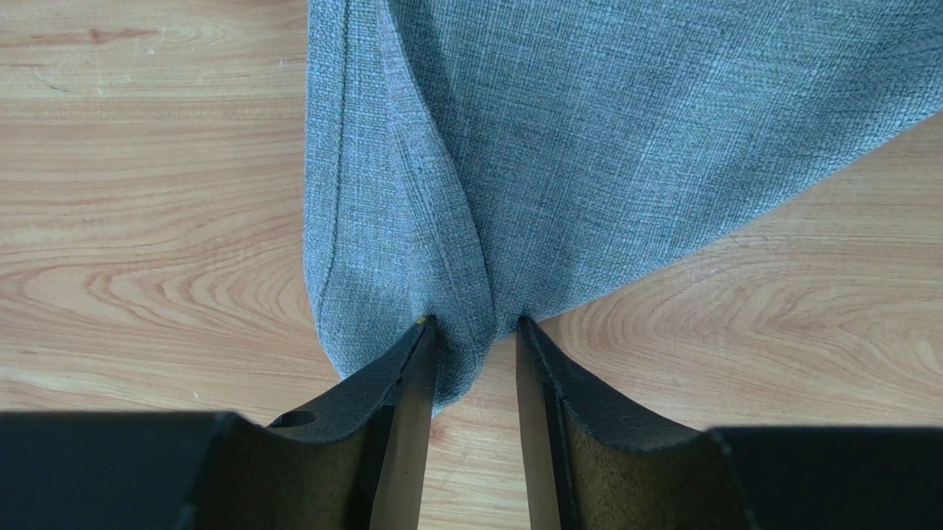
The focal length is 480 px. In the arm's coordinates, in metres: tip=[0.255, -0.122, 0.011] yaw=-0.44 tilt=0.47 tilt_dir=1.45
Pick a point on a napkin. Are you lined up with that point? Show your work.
Napkin: at (664, 132)
Spot straight below the gripper: (475, 330)
Error right in the image: about 0.047 m
Error up in the image: about 0.062 m
Image right, in the arm's axes = (cos(yaw), sin(yaw)) = (cos(-0.44), sin(-0.44)) = (0.905, -0.426)
Image up, in the arm's axes = (-sin(yaw), cos(yaw)) = (0.426, 0.905)
Move = error right * image right + error up * image up = 0.047 * (0.905, -0.426) + 0.062 * (0.426, 0.905) = (0.069, 0.036) m
Target = tip + move = (0.255, -0.122) + (0.069, 0.036) = (0.324, -0.086) m
Distance to move = sqrt(0.069^2 + 0.036^2) = 0.078 m
Lined up (within 0.02 m)? 0.078 >= 0.02, so no
